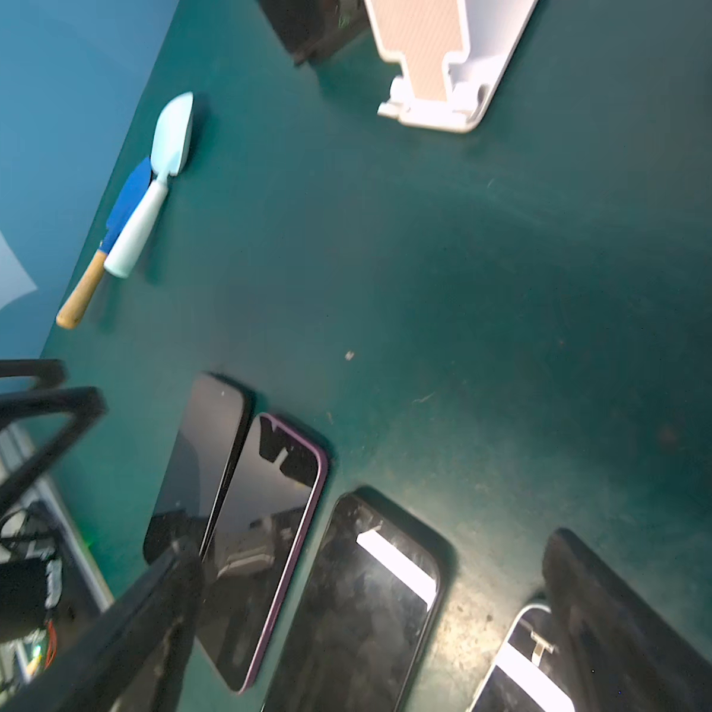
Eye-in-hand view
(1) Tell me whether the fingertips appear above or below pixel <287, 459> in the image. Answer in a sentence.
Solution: The fingertips appear below pixel <287, 459> in the image.
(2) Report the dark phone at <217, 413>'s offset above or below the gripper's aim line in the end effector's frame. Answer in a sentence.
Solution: Go 10.9 centimeters down.
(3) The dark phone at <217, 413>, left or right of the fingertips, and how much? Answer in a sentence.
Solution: It comes to 11.2 centimeters left.
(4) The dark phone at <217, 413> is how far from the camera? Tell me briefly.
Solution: 31.1 centimeters.
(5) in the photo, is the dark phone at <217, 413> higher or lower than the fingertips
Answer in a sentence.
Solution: The dark phone at <217, 413> is higher in the photo.
